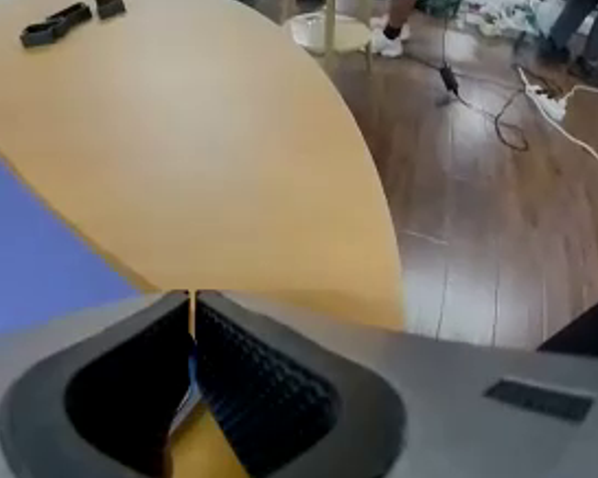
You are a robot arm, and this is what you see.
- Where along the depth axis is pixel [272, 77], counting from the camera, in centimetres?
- About 22.1 cm.
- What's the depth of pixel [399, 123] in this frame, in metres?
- Maybe 1.673 m.
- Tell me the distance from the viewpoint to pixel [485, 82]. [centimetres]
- 194.7 cm, roughly.
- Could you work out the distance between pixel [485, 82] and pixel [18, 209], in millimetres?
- Straight line: 2442 mm.
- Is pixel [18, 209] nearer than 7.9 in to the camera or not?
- yep
